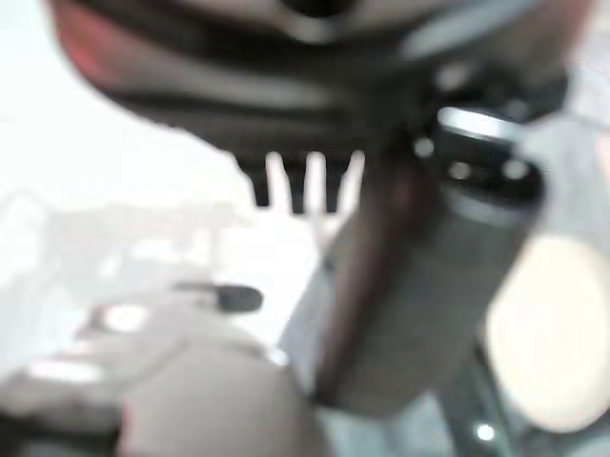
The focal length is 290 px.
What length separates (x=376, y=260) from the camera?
72 mm

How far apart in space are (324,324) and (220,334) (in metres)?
0.041

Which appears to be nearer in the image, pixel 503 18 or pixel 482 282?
pixel 503 18

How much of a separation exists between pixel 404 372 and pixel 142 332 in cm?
8.9

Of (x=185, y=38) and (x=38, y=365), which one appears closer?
(x=185, y=38)

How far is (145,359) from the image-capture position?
0.087 metres

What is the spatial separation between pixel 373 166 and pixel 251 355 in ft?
0.271

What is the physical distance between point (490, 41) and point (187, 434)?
99mm

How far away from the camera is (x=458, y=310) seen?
2.76 inches

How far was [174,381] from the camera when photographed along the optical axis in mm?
84

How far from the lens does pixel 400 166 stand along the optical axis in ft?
0.198

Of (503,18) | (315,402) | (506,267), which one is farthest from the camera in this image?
(315,402)

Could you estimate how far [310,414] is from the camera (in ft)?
0.361

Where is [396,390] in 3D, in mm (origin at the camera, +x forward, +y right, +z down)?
(101, 27, 53)

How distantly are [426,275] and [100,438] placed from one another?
85mm

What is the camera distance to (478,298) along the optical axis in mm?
66

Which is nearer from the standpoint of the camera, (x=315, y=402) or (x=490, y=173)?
(x=490, y=173)

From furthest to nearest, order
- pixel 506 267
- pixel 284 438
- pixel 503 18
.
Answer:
1. pixel 284 438
2. pixel 506 267
3. pixel 503 18

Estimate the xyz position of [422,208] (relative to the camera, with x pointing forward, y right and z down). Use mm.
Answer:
(57, 21, -6)

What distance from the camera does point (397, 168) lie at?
61 mm

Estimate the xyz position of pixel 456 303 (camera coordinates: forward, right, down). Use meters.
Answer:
(0.068, 0.032, 0.015)

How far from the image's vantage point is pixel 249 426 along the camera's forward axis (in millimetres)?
83
